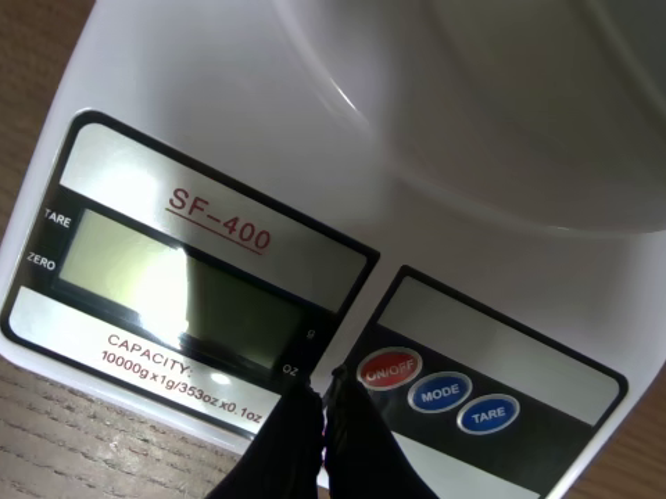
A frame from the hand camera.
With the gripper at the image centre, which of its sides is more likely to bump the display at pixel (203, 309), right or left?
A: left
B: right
A
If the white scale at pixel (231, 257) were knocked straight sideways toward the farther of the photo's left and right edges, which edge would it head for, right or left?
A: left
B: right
B
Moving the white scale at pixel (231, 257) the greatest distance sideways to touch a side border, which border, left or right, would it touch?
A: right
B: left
A
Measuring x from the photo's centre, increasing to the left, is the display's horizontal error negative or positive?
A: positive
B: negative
A
